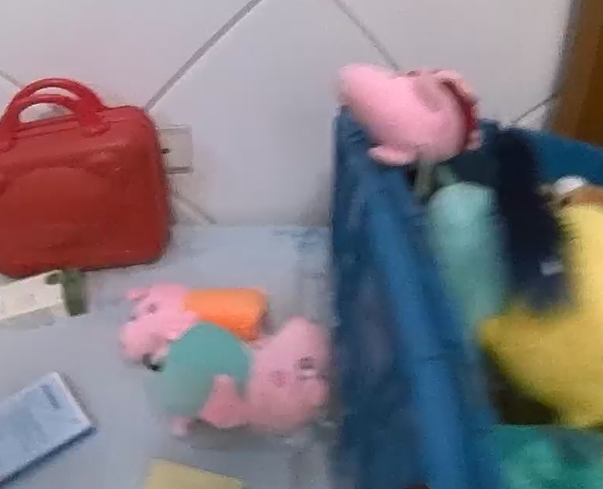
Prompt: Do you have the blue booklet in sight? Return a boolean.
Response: true

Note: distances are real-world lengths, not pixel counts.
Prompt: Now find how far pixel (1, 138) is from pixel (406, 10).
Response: 59.6 centimetres

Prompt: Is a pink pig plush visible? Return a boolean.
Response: true

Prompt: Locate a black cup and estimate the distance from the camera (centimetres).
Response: The camera can't see the black cup from here.

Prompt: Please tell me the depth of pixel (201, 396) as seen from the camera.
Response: 45.5 centimetres

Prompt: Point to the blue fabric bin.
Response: (391, 362)

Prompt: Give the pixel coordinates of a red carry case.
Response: (66, 192)

